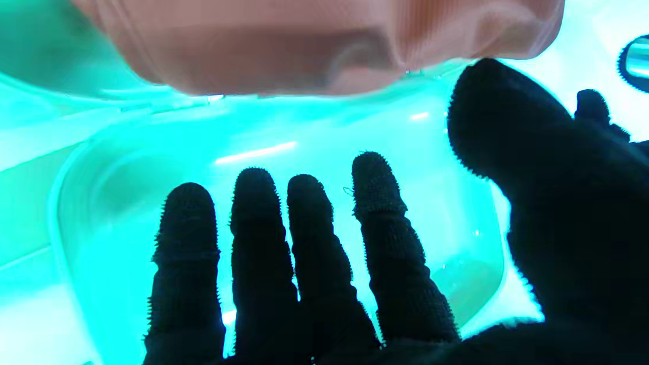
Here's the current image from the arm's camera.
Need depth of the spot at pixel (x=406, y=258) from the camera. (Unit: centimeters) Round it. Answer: The camera is 10 cm from the spot at pixel (x=406, y=258).
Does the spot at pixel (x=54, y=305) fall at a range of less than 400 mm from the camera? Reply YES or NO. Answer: YES
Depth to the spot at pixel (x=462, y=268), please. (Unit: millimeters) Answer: It's 321 mm away.
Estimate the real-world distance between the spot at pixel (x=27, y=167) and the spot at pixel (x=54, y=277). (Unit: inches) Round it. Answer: Somewhere around 3 in.
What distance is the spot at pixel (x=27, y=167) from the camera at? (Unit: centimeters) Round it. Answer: Maybe 22 cm.
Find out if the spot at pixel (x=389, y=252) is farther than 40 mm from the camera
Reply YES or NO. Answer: YES
